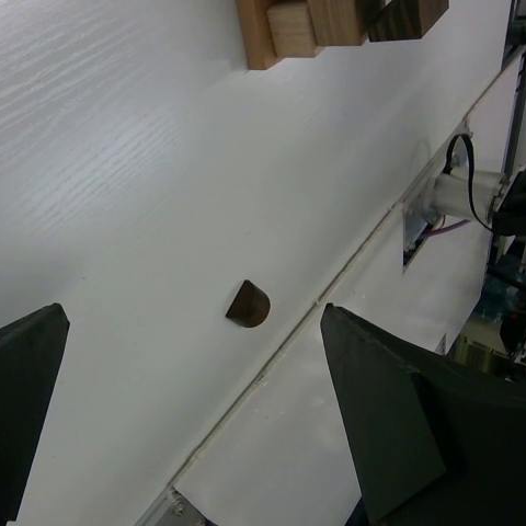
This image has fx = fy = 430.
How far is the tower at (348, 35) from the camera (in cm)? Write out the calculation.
Actual span ~ 10.5 cm
Edge pixels: (242, 35), (422, 35)
Apparent span = 422 - 242 = 180 px
Distance = focal length * actual span / apparent span = 430 * 10.5 / 180 = 25.1 cm
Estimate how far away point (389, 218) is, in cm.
51.6
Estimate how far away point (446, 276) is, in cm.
79.6
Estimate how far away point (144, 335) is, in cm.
29.1
